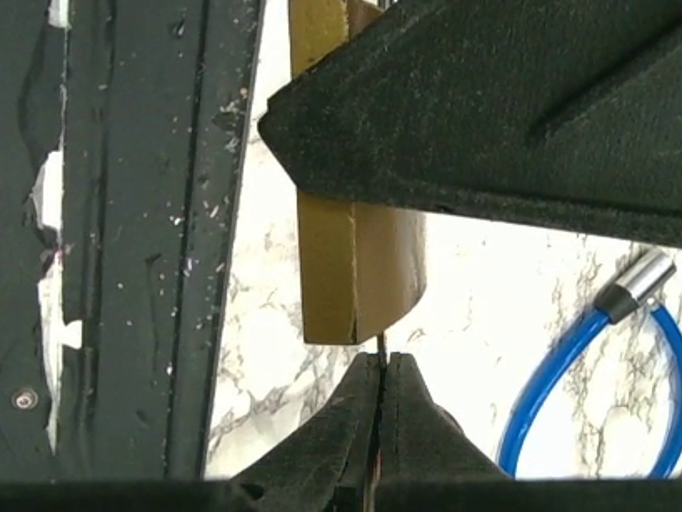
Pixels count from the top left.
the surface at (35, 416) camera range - 14.7 inches
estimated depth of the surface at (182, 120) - 13.8 inches
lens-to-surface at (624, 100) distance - 2.9 inches
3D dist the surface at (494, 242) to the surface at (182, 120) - 8.0 inches
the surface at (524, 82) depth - 3.1 inches
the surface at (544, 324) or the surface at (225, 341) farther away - The surface at (544, 324)
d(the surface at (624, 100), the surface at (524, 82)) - 0.5 inches
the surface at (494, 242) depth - 16.5 inches
